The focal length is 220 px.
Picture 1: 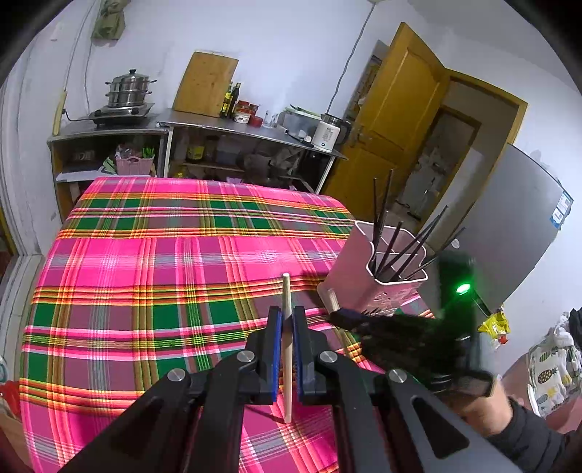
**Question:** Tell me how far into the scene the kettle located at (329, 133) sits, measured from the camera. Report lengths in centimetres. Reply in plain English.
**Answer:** 121.4 centimeters, roughly.

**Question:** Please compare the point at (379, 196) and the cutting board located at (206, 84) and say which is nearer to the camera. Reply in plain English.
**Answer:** That would be the cutting board located at (206, 84).

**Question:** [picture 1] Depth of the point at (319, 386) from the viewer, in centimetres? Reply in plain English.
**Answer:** It's about 6.7 centimeters away.

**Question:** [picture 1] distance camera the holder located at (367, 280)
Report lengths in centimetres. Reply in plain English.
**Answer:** Its depth is about 28.1 centimeters.

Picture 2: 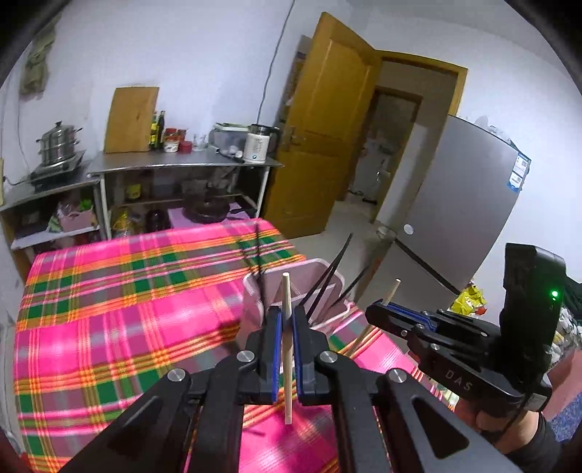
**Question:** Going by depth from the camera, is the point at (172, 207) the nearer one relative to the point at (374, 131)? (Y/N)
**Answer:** Y

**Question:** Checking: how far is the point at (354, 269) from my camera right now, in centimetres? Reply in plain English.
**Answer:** It's roughly 196.9 centimeters from the lens.

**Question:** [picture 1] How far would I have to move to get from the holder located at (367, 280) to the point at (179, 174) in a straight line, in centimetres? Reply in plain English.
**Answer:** About 149.8 centimeters apart.

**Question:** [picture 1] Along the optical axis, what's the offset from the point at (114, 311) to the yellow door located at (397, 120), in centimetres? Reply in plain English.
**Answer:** The gap is 115.9 centimeters.

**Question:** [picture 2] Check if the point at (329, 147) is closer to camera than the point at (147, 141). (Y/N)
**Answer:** N

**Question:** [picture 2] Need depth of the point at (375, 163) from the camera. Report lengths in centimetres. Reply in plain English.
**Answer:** Roughly 358.9 centimeters from the viewpoint.

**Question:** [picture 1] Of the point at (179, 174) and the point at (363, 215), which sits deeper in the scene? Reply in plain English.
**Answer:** The point at (363, 215) sits farther back.

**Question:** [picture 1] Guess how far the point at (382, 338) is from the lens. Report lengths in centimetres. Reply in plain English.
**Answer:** The depth is 17.6 centimeters.

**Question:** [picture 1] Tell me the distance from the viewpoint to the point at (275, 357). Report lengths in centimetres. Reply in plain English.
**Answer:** About 7.9 centimeters from the camera.

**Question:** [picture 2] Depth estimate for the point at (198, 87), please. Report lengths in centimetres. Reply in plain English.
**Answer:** Estimated at 110.7 centimeters.

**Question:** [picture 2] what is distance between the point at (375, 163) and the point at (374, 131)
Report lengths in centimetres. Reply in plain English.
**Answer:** Straight line: 64.3 centimeters.

